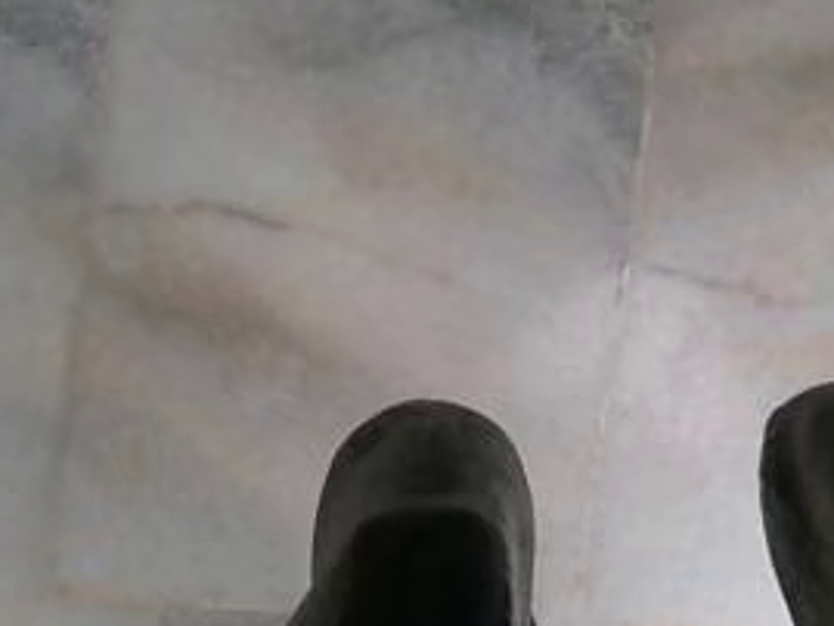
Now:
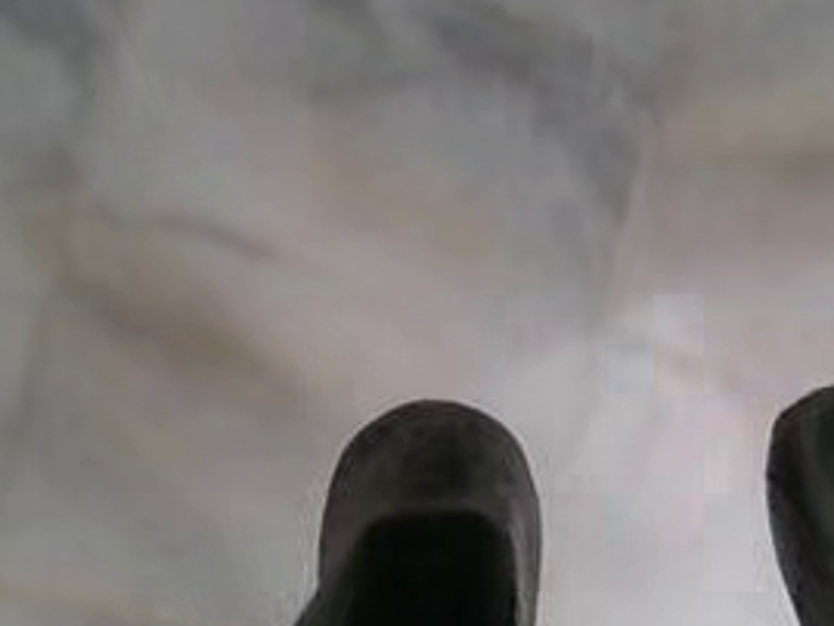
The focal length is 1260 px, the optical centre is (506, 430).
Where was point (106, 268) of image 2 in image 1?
[130, 261]
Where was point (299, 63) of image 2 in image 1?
[294, 35]
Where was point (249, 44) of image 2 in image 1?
[243, 23]
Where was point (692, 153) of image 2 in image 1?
[694, 75]
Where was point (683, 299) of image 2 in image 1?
[703, 221]
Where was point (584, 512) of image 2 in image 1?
[633, 444]
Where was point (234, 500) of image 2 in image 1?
[285, 475]
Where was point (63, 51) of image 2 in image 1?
[60, 52]
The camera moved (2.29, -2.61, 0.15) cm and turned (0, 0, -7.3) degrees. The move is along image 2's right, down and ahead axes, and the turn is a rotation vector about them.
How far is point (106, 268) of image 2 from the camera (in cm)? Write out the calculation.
Same point in image 1: (130, 261)
Lens distortion: small
Without the rotation = (130, 261) rotated by (0, 0, 7.3) degrees = (155, 215)
Parallax in y = 215 - 268 = -53 px
Pixels from centre = 215 - 430 = -215 px
Depth = (focal length × move down - pixels from centre × move ahead) / parallax = (1260 × (-2.61) - (-215) × 0.15) / (-53) = (-3288.6 - (-32.25)) / (-53) = -3256.35 / (-53) = 61.4 cm
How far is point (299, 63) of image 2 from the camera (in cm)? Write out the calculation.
Same point in image 1: (294, 35)
Lens distortion: small
Without the rotation = (294, 35) rotated by (0, 0, 7.3) degrees = (346, 11)
Parallax in y = 11 - 63 = -52 px
Pixels from centre = 11 - 430 = -419 px
Depth = (focal length × move down - pixels from centre × move ahead) / parallax = (1260 × (-2.61) - (-419) × 0.15) / (-52) = (-3288.6 - (-62.85)) / (-52) = -3225.75 / (-52) = 62.0 cm
